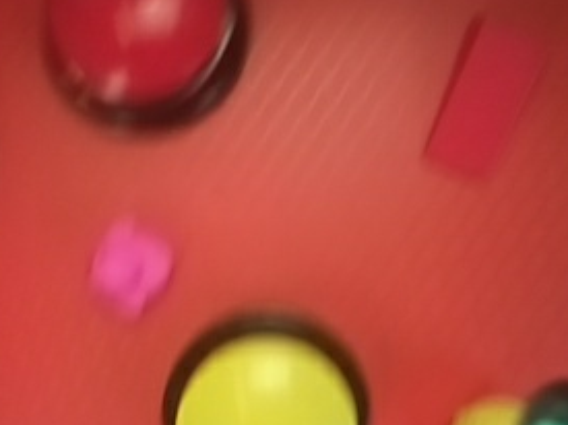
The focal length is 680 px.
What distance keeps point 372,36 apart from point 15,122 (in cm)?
16.2

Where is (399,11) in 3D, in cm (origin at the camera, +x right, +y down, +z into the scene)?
(5.1, -8.9, 30.3)

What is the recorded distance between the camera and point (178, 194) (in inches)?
11.75

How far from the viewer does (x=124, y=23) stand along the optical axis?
0.898 ft

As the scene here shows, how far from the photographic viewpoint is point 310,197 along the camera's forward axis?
299mm

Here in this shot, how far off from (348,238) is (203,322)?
0.239 feet

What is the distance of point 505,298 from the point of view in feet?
0.97

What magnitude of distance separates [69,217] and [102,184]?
21 mm

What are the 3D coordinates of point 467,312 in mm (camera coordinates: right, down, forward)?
(80, 43, 296)

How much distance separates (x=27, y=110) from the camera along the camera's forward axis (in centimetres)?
30.0

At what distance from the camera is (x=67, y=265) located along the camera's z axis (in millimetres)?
297

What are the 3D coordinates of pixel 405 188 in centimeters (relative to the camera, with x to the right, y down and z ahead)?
(5.3, -1.0, 30.0)

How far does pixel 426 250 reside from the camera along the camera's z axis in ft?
0.98

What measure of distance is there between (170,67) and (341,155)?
82 millimetres

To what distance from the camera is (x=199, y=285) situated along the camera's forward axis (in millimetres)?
296

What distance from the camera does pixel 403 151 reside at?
0.986 feet

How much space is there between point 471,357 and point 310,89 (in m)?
0.14

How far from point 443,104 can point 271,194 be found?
0.09m
